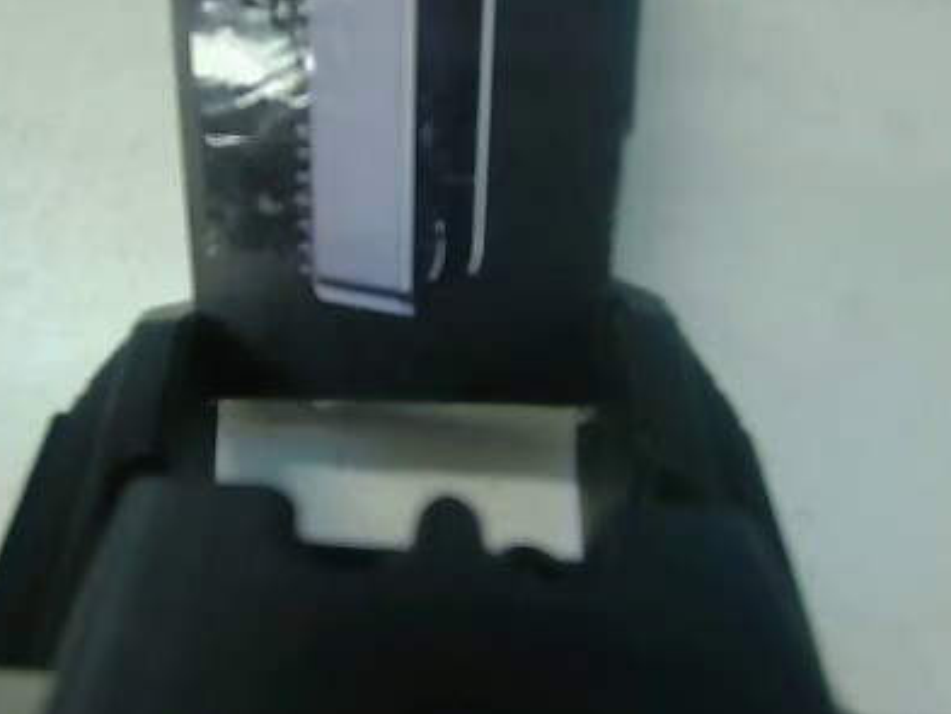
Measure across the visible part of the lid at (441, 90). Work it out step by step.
Physical size: about 6.2 cm
Edges: (182, 90), (630, 90)
Size in the image = 630 - 182 = 448 px
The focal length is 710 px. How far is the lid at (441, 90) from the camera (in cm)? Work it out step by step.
Distance = focal length * physical size / size in the image = 710 * 6.2 / 448 = 9.8 cm
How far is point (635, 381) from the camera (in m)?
0.09
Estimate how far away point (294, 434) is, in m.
0.13
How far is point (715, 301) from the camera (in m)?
0.13
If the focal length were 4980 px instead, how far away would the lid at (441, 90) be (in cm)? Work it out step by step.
Distance = focal length * physical size / size in the image = 4980 * 6.2 / 448 = 68.9 cm
